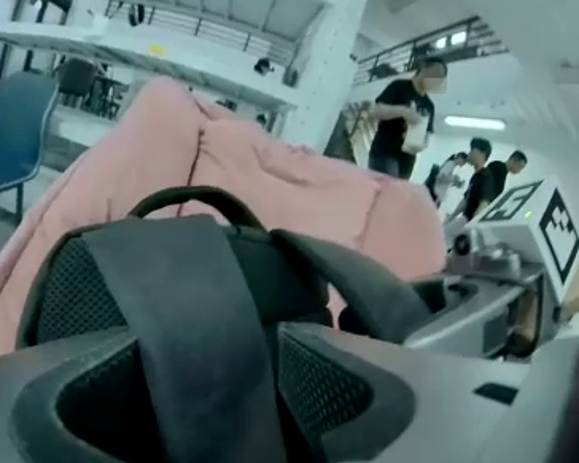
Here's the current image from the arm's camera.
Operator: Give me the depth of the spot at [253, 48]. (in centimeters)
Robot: 547.7 centimeters.
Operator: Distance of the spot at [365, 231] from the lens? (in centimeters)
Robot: 49.0 centimeters.
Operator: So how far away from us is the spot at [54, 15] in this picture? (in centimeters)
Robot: 262.7 centimeters.
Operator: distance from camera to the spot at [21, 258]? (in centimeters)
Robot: 14.3 centimeters.
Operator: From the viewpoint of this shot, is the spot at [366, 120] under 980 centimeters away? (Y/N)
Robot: Y.
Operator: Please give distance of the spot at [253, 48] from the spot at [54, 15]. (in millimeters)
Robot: 5514 millimeters.
